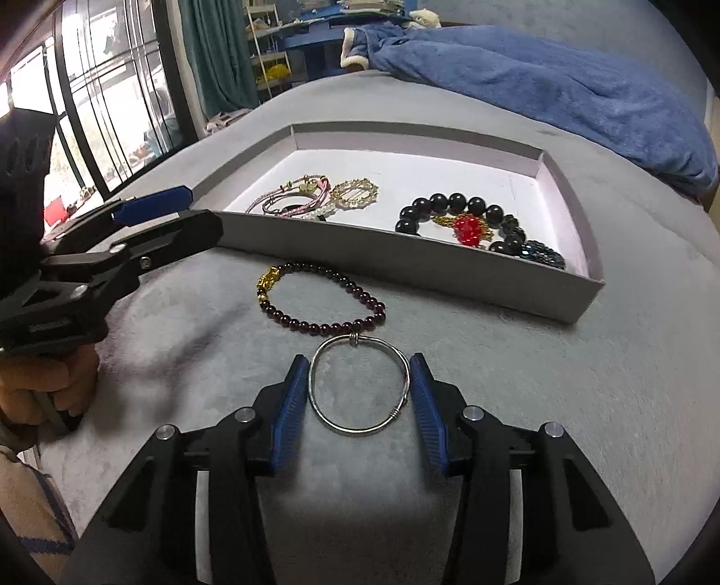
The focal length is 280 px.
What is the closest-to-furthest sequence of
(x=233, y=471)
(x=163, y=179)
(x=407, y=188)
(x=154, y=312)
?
(x=233, y=471) < (x=154, y=312) < (x=407, y=188) < (x=163, y=179)

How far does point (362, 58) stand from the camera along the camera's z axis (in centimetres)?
71.9

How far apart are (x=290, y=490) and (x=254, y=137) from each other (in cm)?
46.2

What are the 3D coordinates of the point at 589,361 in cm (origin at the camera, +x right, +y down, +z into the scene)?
(12.8, 3.7, 10.9)

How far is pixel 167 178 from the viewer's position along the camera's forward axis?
1.022 ft

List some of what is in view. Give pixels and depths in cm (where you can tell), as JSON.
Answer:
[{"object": "plain silver bangle", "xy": [360, 387]}, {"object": "grey plush bedspread", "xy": [563, 405], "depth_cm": 9.8}, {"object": "dark garnet bead bracelet", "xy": [324, 302]}, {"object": "shallow grey box tray", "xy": [405, 266], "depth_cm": 14.2}]

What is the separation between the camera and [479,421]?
72 millimetres

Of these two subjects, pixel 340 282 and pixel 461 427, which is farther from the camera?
pixel 340 282

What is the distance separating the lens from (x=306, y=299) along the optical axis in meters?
0.153

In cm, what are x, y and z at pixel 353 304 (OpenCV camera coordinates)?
(-0.2, 0.5, 14.7)

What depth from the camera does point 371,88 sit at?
62.2 cm

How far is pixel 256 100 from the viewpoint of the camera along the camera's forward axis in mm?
1630

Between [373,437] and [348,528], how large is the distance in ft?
0.134

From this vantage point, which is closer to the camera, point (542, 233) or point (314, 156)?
point (542, 233)

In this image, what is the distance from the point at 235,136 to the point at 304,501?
20.36 inches

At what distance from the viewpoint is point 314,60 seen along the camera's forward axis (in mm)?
1364

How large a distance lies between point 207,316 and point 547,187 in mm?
295

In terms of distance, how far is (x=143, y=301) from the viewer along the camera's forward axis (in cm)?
16.1
